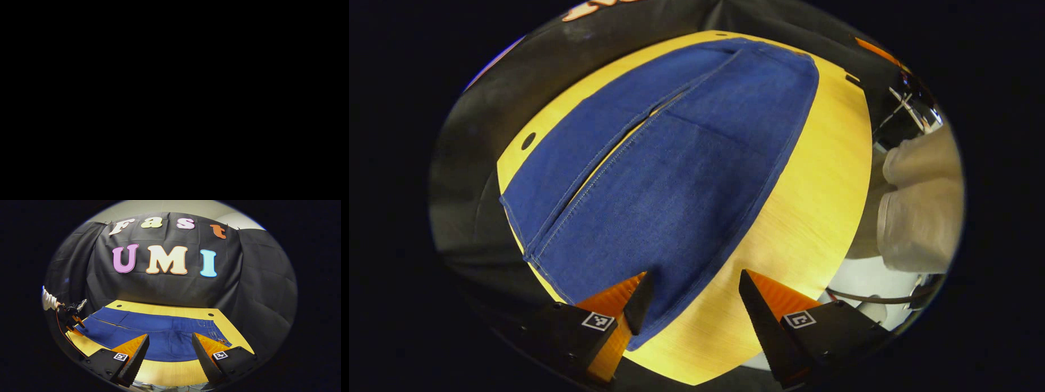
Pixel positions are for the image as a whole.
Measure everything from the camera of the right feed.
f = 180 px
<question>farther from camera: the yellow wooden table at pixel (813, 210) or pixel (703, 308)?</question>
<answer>The yellow wooden table at pixel (813, 210).</answer>
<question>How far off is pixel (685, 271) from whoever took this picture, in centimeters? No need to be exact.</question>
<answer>About 14 centimeters.</answer>
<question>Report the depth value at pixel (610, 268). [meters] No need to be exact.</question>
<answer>About 0.15 meters.</answer>
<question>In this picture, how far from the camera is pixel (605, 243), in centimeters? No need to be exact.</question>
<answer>About 16 centimeters.</answer>
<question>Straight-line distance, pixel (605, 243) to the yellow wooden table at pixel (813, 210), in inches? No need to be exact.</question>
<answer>About 8 inches.</answer>
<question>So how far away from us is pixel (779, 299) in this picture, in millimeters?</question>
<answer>About 86 millimeters.</answer>
